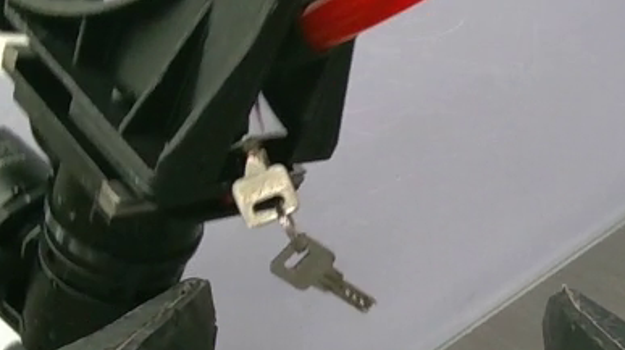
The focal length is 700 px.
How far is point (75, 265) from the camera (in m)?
0.255
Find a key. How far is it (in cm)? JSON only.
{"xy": [260, 191], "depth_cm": 21.7}
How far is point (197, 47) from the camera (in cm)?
19.8
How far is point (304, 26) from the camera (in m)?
0.201
